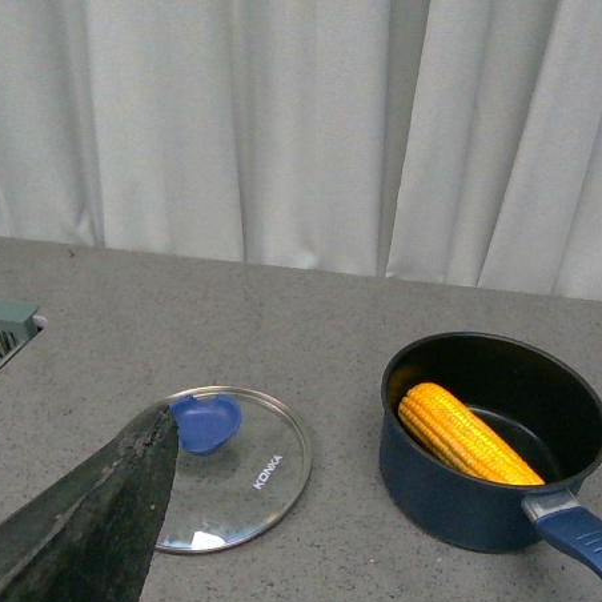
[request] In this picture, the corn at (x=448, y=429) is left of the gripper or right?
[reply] right
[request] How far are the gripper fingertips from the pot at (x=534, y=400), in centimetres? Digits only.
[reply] 40.5
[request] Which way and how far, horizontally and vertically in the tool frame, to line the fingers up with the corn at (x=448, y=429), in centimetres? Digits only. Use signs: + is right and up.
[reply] [7.0, -20.8]
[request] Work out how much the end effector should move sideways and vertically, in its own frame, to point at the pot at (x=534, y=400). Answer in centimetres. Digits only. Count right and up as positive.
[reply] [15.8, -22.5]
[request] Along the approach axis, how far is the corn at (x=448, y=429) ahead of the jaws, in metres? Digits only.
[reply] 0.240
